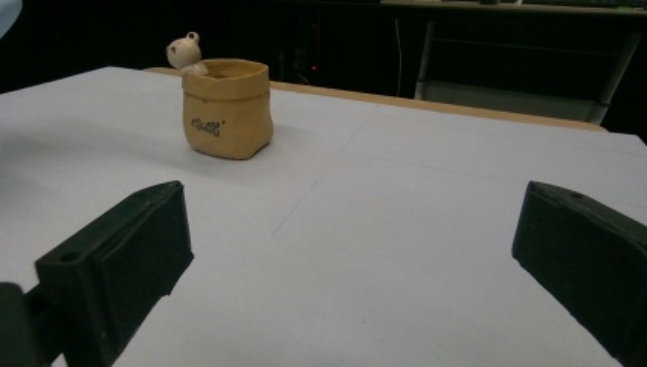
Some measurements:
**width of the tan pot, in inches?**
3.0 inches

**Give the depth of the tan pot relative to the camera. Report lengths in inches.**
11.3 inches

